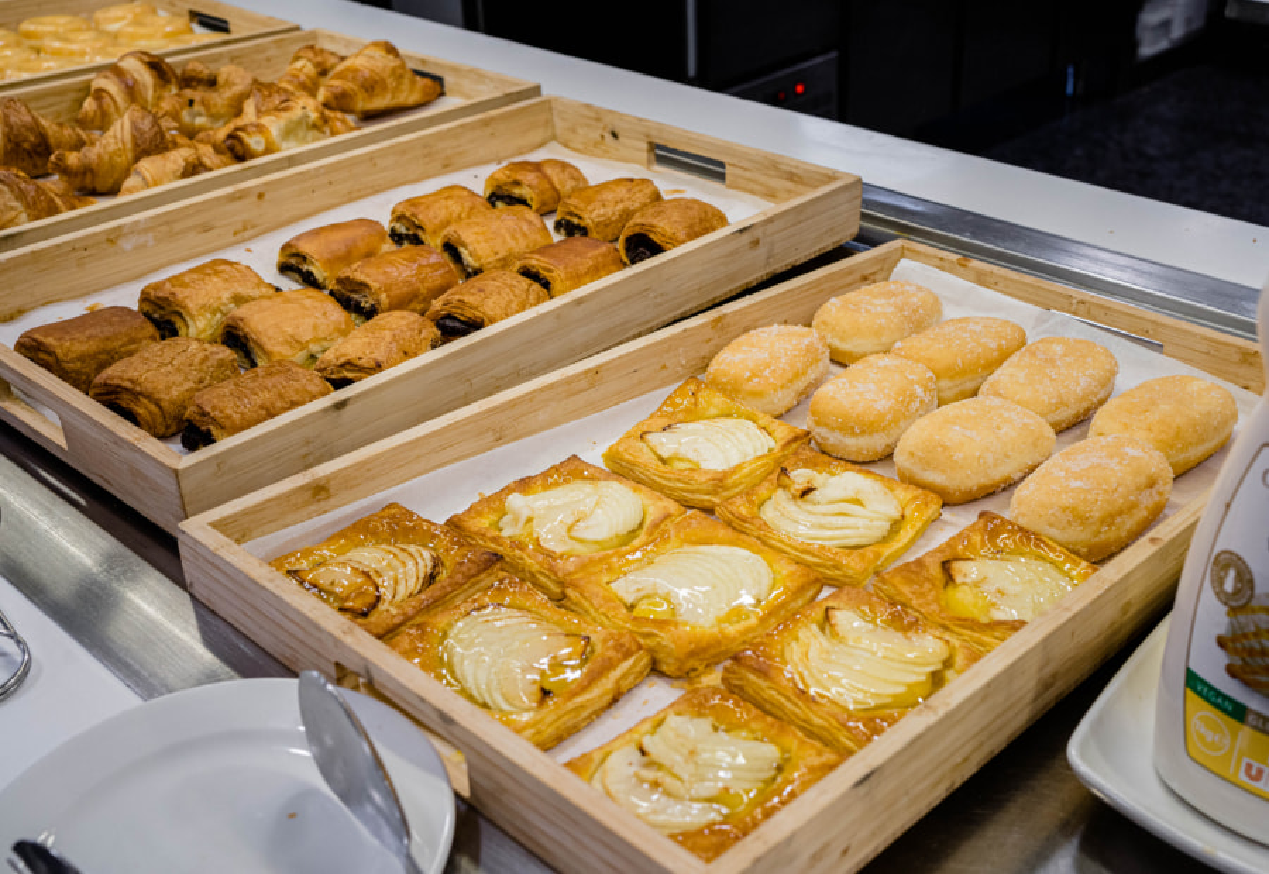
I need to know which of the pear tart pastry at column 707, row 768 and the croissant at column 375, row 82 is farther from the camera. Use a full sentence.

Comparing the pear tart pastry at column 707, row 768 with the croissant at column 375, row 82, the object at greater depth is the croissant.

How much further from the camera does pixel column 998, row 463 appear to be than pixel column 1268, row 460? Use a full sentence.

Pixel column 998, row 463 sits deeper in the scene than pixel column 1268, row 460, by 27.4 cm.

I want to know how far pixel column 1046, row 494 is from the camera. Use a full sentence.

By my estimate, pixel column 1046, row 494 is 85.2 cm from the camera.

